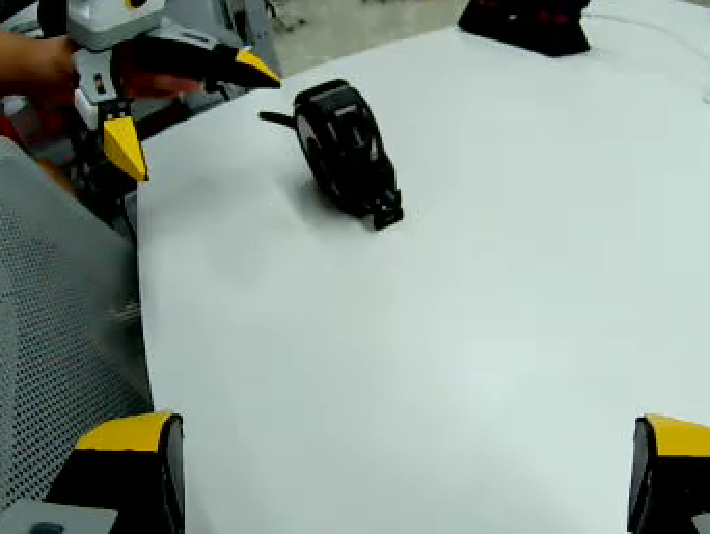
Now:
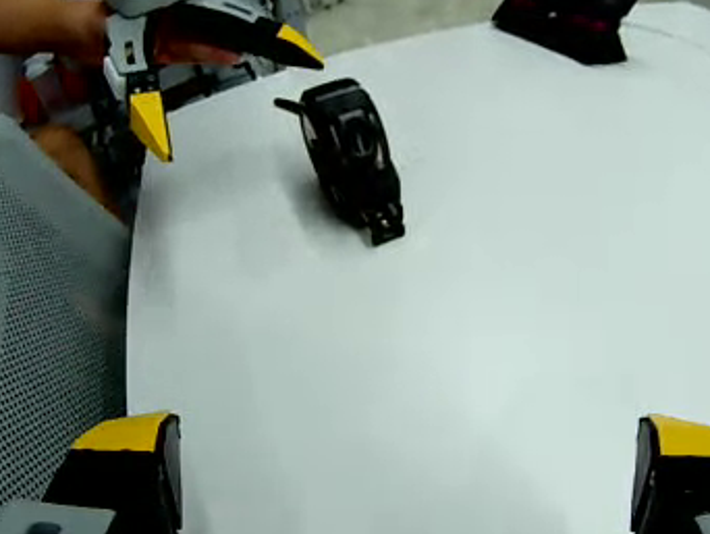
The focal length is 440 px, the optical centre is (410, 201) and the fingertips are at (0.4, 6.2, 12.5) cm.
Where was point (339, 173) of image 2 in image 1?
[338, 166]
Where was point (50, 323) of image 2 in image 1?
[61, 338]
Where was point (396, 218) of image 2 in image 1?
[394, 203]
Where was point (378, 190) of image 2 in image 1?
[376, 178]
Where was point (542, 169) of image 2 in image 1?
[523, 151]
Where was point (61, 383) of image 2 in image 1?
[79, 396]
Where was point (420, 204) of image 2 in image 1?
[414, 193]
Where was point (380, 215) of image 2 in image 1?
[379, 201]
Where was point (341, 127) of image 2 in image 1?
[338, 122]
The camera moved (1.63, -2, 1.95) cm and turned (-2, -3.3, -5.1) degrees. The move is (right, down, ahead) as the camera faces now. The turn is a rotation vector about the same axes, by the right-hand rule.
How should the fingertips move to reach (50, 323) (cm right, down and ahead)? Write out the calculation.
Same point in image 1: (61, 338)
Lens distortion: too large to triangulate
Depth: about 21.6 cm
Right of the camera: about -24.4 cm
Down from the camera: about 8.3 cm
From the fingertips = (right, down, depth) - fingertips = (-24.4, 8.3, 21.6) - (0.4, 6.2, 12.5) = (-24.8, 2.1, 9.1) cm
Between the fingers? no
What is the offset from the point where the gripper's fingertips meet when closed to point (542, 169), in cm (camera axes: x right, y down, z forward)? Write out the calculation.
Same point in image 1: (523, 151)
Lens distortion: small
Without the rotation = (523, 151) rotated by (2, 3.3, 5.1) degrees = (556, 146)
Parallax in y = 146 - 169 = -23 px
Pixels from centre = 146 - 201 = -55 px
Depth = (focal length * move down - pixels from centre * move ahead) / parallax = (440 * (-2) - (-55) * 1.95) / (-23) = (-880 - (-107.25)) / (-23) = -772.75 / (-23) = 33.6 cm
Right of the camera: about 10.5 cm
Down from the camera: about -2.5 cm
From the fingertips = (right, down, depth) - fingertips = (10.5, -2.5, 33.6) - (0.4, 6.2, 12.5) = (10.1, -8.7, 21.1) cm
Between the fingers? no
